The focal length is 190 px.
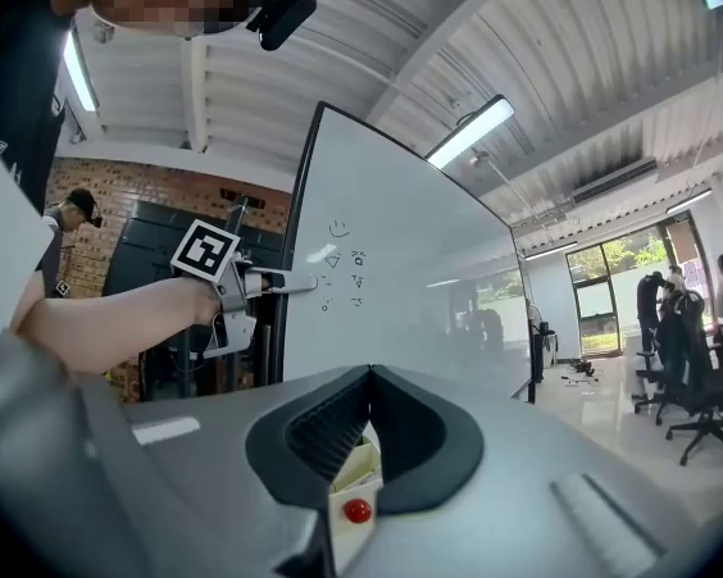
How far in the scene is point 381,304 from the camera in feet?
1.160

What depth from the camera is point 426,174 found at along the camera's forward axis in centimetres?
50.4

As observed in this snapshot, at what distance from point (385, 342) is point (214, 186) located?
75.54 inches

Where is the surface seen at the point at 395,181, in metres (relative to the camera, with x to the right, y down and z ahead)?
(0.081, -0.267, 0.432)

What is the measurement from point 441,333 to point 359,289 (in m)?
0.245

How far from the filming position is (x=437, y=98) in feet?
3.304

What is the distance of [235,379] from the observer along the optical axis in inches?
26.09

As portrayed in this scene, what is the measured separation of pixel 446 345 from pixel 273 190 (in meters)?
1.884

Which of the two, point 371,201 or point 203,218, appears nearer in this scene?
point 371,201

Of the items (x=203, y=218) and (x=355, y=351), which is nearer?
(x=355, y=351)

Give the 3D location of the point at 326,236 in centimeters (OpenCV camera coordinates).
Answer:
(-6.1, -8.9, 31.9)

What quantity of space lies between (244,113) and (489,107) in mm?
1833

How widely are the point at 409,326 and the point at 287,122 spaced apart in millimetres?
1853

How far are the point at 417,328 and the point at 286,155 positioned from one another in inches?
79.44

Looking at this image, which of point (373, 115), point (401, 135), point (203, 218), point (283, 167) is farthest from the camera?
point (283, 167)

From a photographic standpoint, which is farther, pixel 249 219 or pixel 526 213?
pixel 526 213

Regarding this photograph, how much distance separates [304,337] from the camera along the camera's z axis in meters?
0.270

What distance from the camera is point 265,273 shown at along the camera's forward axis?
0.724 ft

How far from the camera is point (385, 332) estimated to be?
13.92 inches

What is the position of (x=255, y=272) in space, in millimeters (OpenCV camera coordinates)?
(-124, -18, 213)

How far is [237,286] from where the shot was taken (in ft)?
0.649

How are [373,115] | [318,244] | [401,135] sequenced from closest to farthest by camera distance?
[318,244]
[373,115]
[401,135]

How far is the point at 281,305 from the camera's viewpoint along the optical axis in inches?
9.86
